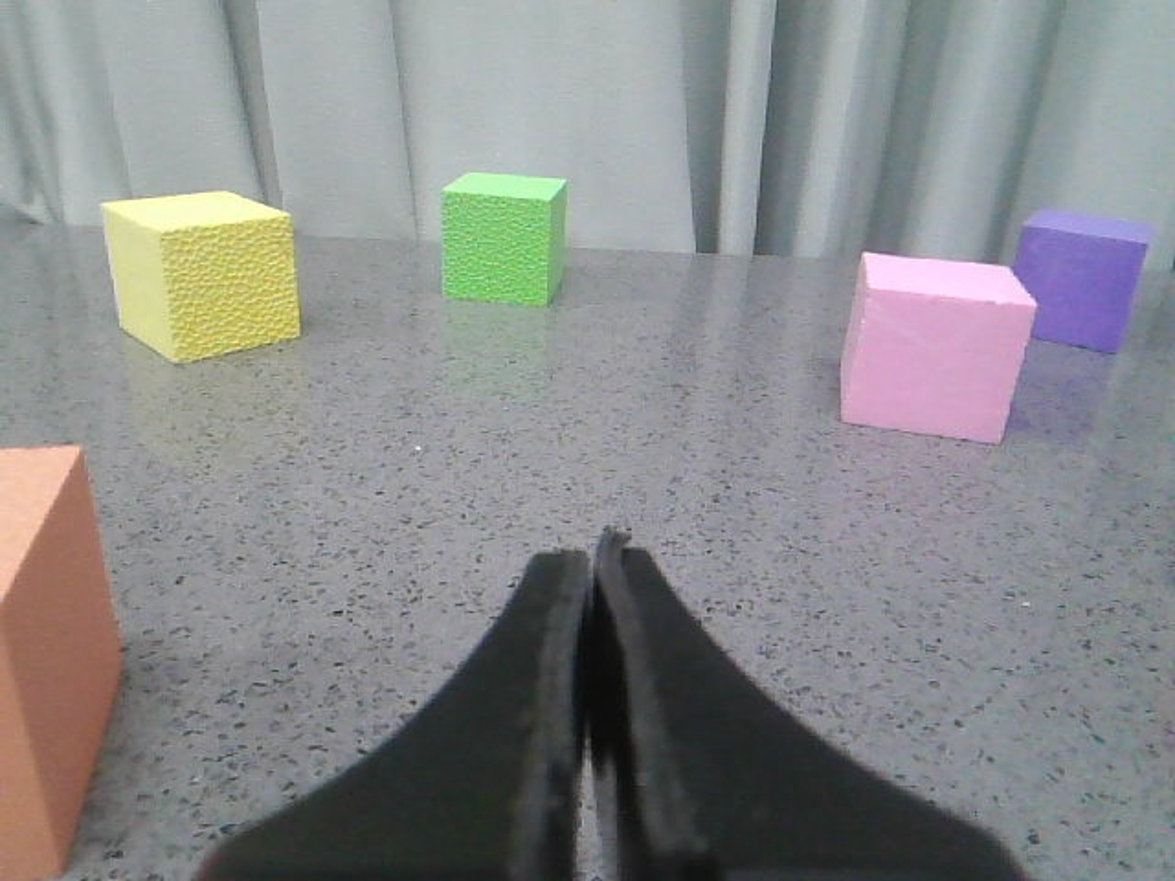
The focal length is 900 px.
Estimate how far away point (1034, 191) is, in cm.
67.3
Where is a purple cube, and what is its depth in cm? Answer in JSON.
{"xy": [1078, 261], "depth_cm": 47.6}
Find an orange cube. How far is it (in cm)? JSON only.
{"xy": [59, 632], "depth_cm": 17.7}
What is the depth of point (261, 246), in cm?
40.9
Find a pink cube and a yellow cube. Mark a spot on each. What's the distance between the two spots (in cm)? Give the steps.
Pink cube: at (940, 329), depth ≈ 35.6 cm
Yellow cube: at (202, 261), depth ≈ 39.2 cm
Gap across the image ≈ 30.7 cm
Depth gap = 39.2 − 35.6 = 3.6 cm
Distance = √(gap across the image² + depth gap²) = √(30.7² + 3.6²) = 30.9 cm
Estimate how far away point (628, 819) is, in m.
0.078
